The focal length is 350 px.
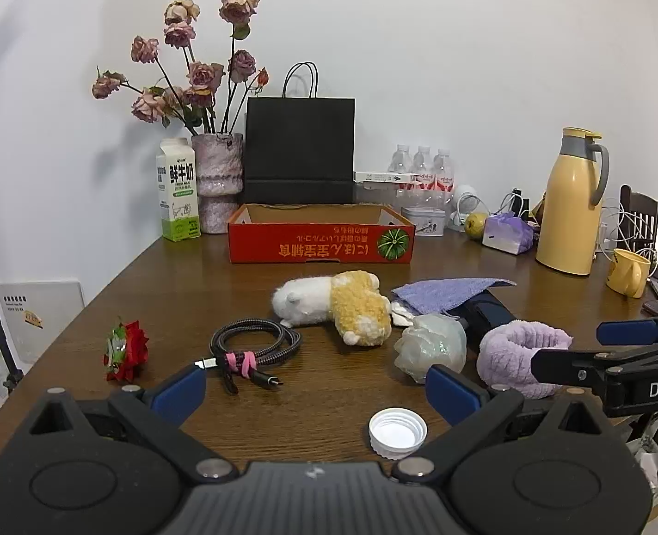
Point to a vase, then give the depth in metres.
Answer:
[217,181], 0.743 metres

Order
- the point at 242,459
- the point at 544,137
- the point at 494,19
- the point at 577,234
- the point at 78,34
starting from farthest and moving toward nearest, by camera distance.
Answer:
the point at 544,137
the point at 494,19
the point at 78,34
the point at 577,234
the point at 242,459

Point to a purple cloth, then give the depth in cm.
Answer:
(446, 291), 40.1 cm

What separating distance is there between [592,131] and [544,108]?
0.900 ft

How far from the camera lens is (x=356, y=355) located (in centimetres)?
33.4

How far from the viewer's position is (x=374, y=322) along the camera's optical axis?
0.328 metres

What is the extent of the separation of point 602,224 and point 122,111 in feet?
4.800

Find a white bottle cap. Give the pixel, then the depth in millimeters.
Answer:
(397, 432), 222 millimeters

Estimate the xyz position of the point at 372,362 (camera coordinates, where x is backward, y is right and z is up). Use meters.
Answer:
(-0.326, 0.043, -0.092)

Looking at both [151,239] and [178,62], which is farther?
[151,239]

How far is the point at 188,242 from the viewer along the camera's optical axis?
71.7 centimetres

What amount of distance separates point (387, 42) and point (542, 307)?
2.546ft

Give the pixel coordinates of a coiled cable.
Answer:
(250,349)

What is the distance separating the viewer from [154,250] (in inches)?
25.94

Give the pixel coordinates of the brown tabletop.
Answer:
[179, 279]

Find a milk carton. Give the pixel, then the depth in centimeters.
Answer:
[177, 191], 69.9 centimeters

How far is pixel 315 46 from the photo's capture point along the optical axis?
781 millimetres

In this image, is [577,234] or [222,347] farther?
[577,234]

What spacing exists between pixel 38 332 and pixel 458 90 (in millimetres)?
1585

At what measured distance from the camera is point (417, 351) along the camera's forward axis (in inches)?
10.68

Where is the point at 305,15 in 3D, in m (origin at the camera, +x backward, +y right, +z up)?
(-0.745, -0.056, 0.678)

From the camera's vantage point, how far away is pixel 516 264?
65.2 centimetres

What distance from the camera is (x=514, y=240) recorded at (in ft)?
2.366
